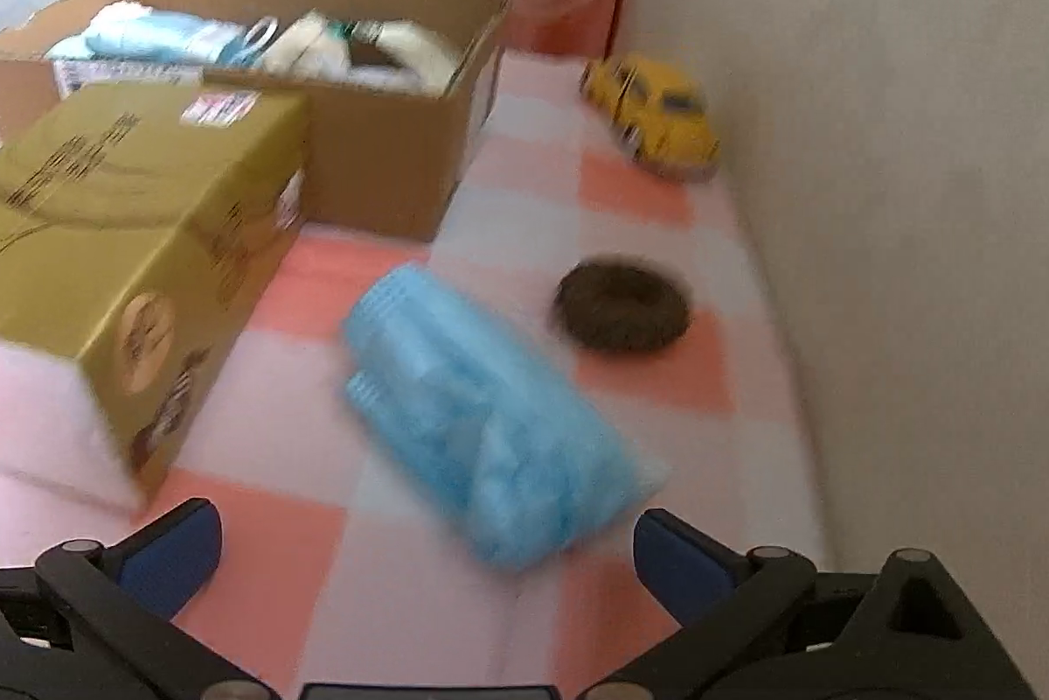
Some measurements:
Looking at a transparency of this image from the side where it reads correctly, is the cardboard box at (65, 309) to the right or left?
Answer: left
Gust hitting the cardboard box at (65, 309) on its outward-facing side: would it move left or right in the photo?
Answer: right
